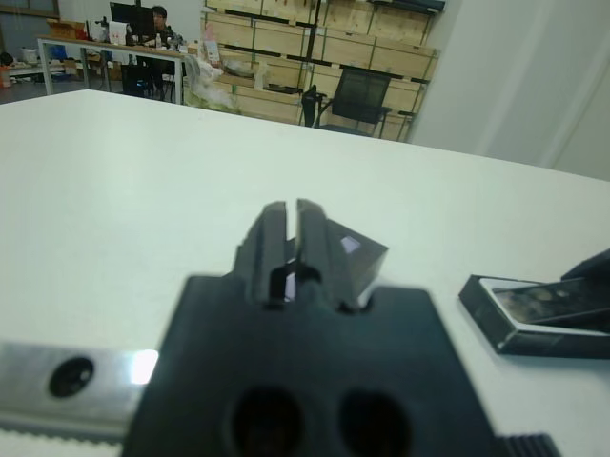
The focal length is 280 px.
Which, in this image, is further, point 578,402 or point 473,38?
point 473,38

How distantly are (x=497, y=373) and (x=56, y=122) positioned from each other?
612 millimetres

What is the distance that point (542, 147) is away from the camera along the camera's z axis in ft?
6.074

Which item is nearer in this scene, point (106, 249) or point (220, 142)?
point (106, 249)

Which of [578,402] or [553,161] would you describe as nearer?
[578,402]

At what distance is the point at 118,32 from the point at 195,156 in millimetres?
3269

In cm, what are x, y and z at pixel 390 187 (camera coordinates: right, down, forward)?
(14.3, -6.0, 39.3)

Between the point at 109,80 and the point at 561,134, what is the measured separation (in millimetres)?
4419

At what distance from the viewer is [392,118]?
2.290m

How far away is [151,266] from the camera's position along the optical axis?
0.620 feet

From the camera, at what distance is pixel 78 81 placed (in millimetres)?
3579

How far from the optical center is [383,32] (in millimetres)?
2255

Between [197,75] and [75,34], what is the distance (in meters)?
1.643

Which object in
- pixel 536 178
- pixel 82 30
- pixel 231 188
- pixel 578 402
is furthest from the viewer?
pixel 82 30

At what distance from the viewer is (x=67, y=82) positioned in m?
3.534

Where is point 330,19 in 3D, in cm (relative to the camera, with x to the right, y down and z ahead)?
(33.9, -170.1, 226.2)

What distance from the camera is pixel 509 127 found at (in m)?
1.878

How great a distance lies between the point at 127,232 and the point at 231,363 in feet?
0.689

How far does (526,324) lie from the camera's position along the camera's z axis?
0.163 metres

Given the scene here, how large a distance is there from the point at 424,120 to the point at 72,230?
7.748 feet

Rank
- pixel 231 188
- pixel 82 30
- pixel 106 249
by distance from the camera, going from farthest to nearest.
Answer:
pixel 82 30 → pixel 231 188 → pixel 106 249

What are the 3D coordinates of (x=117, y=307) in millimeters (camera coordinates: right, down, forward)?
(-95, 44, 156)

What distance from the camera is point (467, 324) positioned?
186 mm
